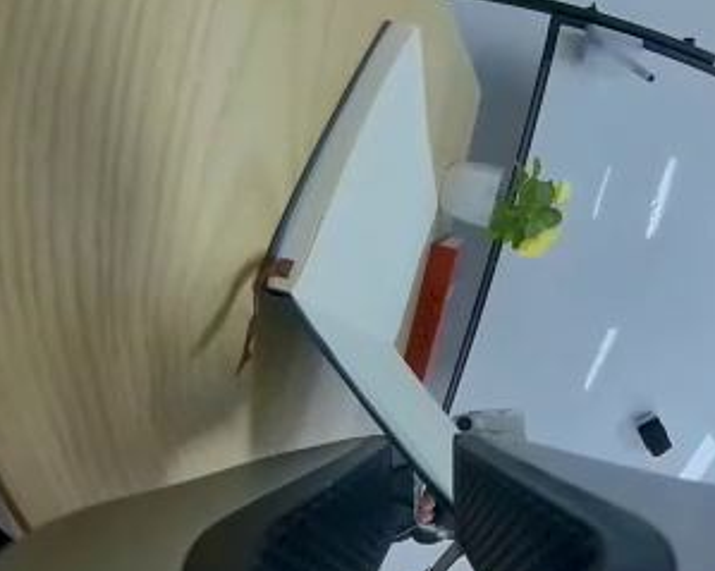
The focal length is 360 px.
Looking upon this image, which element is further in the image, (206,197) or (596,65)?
(596,65)

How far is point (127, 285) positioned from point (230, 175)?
4.2cm

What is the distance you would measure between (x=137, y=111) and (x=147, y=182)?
0.054ft

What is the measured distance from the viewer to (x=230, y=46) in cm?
8.4

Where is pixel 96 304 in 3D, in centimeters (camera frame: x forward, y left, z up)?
(7.6, 5.9, -0.5)

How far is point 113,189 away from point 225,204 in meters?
0.038

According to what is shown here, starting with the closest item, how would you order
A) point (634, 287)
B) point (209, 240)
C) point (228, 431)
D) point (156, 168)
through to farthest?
point (156, 168), point (209, 240), point (228, 431), point (634, 287)

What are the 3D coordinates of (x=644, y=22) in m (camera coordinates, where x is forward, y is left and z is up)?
(0.630, -0.740, 0.713)

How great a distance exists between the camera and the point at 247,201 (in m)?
0.115

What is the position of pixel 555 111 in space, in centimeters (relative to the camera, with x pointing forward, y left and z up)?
(54.8, -35.3, 32.1)

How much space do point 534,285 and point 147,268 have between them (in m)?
0.687

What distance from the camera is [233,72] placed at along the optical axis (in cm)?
8.9

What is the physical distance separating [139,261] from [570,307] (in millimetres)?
723

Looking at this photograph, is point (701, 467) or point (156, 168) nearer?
point (156, 168)

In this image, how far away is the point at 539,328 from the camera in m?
0.667

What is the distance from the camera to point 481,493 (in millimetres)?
89

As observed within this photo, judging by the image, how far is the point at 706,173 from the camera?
1.525 ft

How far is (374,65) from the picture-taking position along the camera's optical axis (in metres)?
0.153

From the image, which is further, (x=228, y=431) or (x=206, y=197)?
(x=228, y=431)

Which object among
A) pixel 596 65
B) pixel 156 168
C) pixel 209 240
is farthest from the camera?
pixel 596 65

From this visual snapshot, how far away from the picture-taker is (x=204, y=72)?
81 millimetres

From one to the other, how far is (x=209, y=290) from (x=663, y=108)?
0.769 meters

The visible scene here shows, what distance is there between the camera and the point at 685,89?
44.0 centimetres
